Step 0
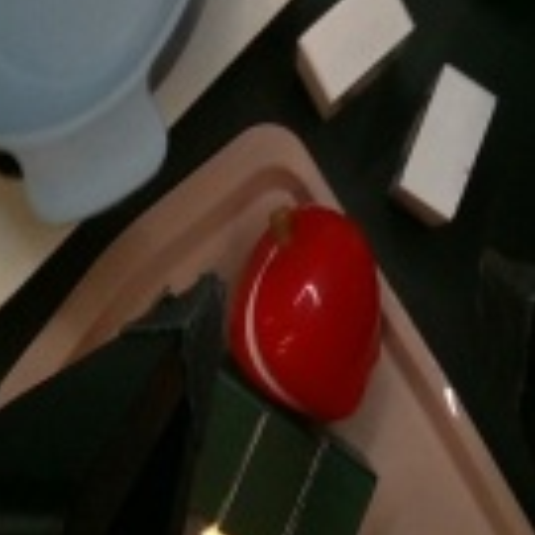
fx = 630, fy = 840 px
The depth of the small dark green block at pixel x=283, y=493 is 21.0 cm.
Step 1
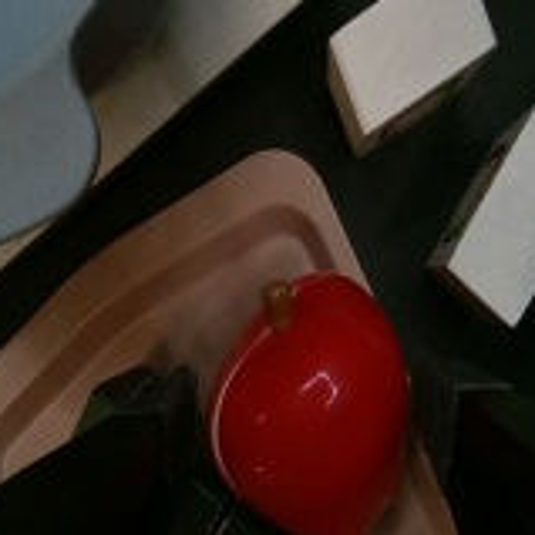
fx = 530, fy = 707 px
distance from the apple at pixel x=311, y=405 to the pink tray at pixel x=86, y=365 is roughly 9.2 cm
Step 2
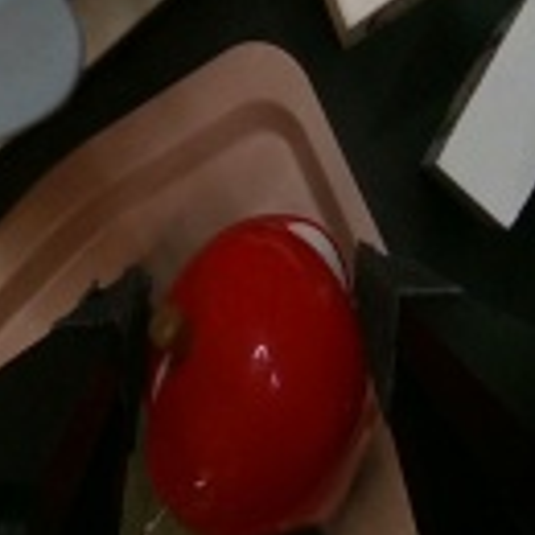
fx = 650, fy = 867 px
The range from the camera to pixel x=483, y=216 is 16.0 cm.
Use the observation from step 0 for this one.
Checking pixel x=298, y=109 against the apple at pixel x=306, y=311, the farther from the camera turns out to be pixel x=298, y=109.
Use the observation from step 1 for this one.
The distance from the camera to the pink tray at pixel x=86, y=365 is 17.8 cm.
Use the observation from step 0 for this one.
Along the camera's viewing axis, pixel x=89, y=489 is 8.0 cm out.
